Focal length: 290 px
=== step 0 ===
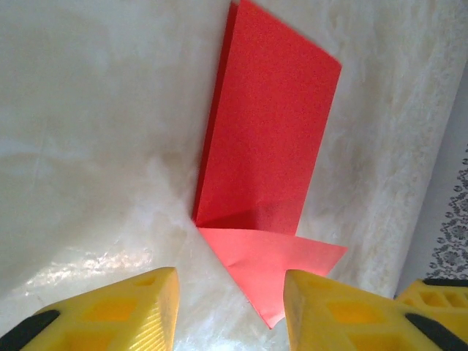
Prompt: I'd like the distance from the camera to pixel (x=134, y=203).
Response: Approximately 4.5 inches.

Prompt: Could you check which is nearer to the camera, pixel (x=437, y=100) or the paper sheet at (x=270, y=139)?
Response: Should be the paper sheet at (x=270, y=139).

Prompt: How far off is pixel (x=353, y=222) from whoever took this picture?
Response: Close to 12.0 inches.

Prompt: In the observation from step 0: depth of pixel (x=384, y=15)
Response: Estimated at 9.3 inches.

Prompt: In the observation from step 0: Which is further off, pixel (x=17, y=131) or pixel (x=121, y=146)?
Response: I think pixel (x=121, y=146).

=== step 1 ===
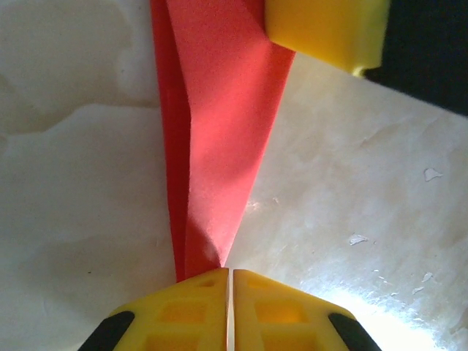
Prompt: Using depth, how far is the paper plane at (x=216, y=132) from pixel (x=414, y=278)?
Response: The distance is about 6.2 inches.

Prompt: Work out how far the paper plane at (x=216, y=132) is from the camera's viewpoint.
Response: It's about 3.2 inches away.

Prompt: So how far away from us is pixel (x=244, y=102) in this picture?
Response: About 3.3 inches from the camera.

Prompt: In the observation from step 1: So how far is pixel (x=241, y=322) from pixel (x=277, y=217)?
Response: It's about 1.9 inches.

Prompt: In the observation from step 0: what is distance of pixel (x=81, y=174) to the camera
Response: Looks like 3.8 inches.

